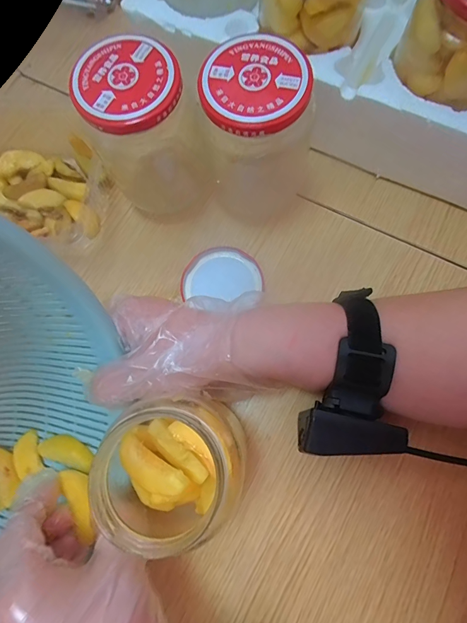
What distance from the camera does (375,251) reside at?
31.7 centimetres

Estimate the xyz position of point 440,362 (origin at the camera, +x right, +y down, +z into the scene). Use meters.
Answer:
(0.129, 0.032, 0.218)

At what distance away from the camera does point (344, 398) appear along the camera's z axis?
0.790ft

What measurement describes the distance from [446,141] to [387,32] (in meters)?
0.12

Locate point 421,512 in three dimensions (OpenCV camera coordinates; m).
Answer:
(0.142, 0.152, 0.265)

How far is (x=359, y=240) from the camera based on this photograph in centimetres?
32.0

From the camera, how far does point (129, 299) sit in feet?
0.79

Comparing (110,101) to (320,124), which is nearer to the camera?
(110,101)

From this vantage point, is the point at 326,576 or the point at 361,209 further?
the point at 361,209

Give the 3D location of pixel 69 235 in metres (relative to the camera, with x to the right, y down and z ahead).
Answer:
(-0.153, -0.071, 0.331)

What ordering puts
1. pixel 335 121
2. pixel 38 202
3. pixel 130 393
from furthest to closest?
pixel 38 202 > pixel 335 121 > pixel 130 393

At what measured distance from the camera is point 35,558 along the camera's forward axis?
0.597 feet

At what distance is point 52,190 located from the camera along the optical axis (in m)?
0.34

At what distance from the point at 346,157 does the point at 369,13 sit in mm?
113

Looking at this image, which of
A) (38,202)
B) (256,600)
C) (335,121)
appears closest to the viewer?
(256,600)

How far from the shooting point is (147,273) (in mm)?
328

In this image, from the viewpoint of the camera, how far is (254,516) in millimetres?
272

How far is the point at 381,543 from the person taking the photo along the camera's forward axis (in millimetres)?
262

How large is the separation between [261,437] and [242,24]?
1.098ft

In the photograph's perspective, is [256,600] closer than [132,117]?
No

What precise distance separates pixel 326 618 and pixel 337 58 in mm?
420

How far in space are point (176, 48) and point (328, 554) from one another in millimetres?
425

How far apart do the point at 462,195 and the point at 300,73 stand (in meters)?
0.19
